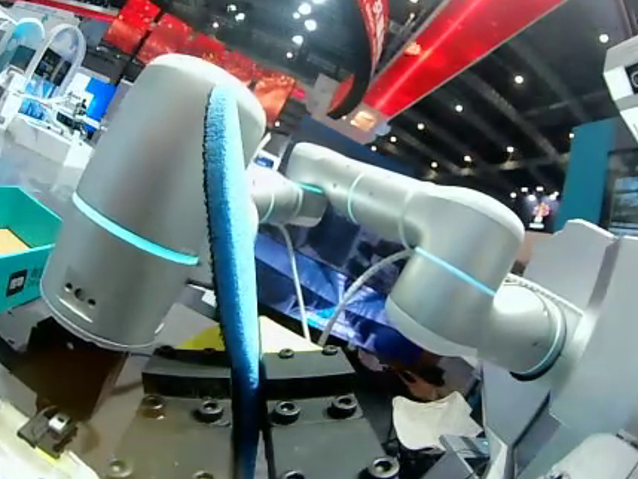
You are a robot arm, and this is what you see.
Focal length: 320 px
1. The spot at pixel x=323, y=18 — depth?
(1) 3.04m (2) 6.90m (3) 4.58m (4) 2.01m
3
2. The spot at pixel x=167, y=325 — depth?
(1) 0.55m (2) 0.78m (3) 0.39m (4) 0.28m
2
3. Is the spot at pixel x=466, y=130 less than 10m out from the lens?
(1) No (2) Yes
2
